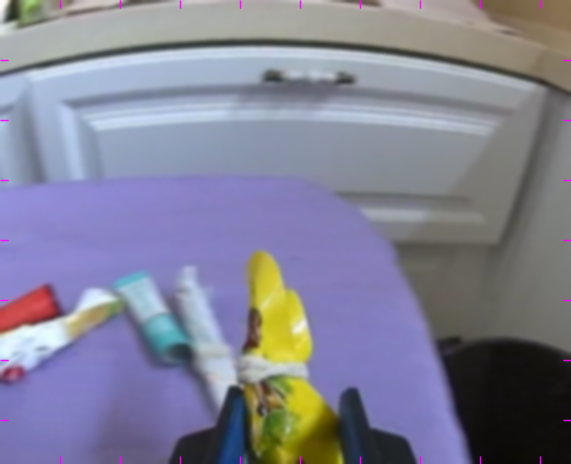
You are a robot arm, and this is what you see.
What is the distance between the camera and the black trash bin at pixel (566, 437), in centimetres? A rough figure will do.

~31 cm

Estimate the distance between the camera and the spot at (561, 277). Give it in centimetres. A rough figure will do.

~58 cm

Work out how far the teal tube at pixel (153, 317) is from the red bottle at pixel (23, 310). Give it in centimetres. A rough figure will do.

~8 cm

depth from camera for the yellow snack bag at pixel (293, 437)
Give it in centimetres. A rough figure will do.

~10 cm

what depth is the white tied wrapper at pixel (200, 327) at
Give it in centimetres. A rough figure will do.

~21 cm

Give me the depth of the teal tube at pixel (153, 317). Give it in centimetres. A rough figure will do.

~22 cm

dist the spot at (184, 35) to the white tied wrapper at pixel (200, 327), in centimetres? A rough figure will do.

~45 cm

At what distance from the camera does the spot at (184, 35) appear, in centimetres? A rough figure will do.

~52 cm

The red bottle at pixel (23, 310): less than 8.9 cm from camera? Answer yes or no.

no

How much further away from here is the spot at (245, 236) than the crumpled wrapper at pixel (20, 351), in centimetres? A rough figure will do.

~13 cm

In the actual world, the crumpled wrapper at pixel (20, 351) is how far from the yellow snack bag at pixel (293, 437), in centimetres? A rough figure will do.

~17 cm

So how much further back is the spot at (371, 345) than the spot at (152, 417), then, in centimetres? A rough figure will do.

~4 cm

